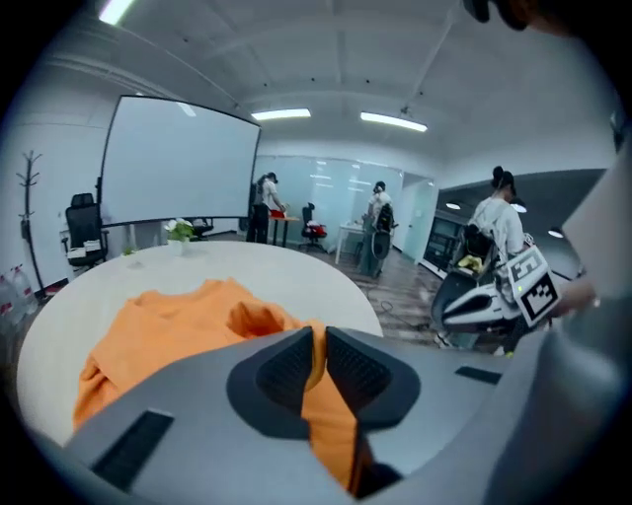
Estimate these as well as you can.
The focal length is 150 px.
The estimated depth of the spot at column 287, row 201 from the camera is 12 ft.
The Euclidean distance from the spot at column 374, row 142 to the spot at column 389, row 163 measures 2 ft.
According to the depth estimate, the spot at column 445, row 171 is 9 ft from the camera.
